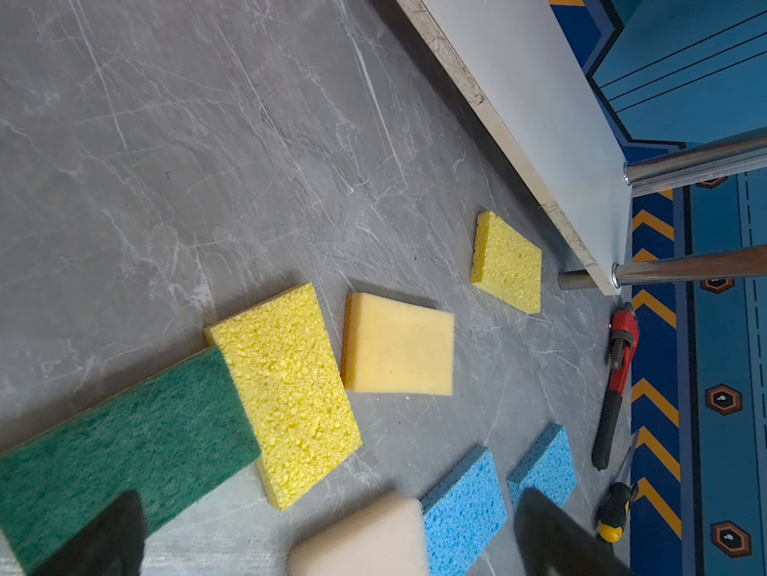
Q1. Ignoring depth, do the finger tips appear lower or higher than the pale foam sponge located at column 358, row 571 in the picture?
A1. Higher.

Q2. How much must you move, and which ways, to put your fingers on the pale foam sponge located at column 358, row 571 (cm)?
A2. Right: 1.8 cm, down: 18.9 cm and forward: 9.1 cm.

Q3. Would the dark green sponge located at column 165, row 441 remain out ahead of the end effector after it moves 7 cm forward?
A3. Yes.

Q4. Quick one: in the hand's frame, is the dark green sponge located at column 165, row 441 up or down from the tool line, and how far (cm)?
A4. Down: 6.6 cm.

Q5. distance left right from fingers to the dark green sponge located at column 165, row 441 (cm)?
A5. Left: 8.8 cm.

